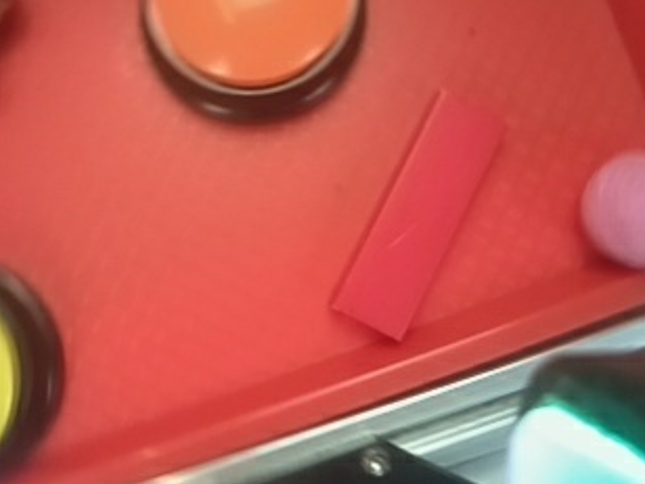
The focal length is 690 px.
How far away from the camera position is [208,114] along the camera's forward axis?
0.267 metres

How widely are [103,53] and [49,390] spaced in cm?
13.2

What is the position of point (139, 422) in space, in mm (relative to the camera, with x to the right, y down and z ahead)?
(-69, 69, 260)

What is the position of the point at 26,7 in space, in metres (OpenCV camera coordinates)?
(-0.119, -0.095, 0.265)

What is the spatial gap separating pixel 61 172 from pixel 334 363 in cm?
12.9

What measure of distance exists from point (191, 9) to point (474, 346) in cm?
15.7

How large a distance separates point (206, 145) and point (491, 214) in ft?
0.372

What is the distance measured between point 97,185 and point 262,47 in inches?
3.36

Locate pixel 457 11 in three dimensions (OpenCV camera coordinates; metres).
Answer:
(0.054, -0.091, 0.276)

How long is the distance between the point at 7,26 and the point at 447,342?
0.212 m

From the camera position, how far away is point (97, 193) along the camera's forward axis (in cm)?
26.3

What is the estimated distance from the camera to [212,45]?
0.235 m

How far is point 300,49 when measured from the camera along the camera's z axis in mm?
238

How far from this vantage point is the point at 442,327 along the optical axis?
0.265 m

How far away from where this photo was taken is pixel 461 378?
26.1 centimetres

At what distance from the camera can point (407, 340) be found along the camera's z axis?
0.862 ft

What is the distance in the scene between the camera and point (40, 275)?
260mm

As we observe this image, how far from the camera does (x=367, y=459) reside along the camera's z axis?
24.3 centimetres
